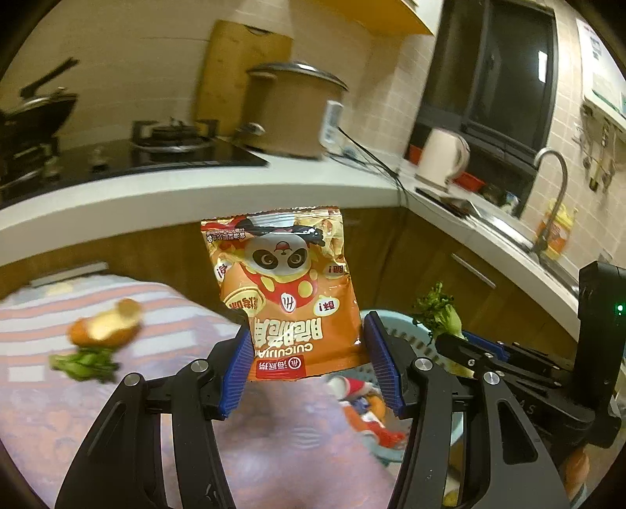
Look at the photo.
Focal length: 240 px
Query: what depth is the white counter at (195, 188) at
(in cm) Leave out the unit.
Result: 27.2
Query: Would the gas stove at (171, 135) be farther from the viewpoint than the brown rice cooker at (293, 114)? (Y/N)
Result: N
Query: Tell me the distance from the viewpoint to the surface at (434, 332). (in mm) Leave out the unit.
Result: 173
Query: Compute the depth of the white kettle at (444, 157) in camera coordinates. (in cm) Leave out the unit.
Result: 76.1
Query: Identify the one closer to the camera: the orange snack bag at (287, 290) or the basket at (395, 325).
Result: orange snack bag
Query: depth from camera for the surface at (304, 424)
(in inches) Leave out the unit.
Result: 7.2
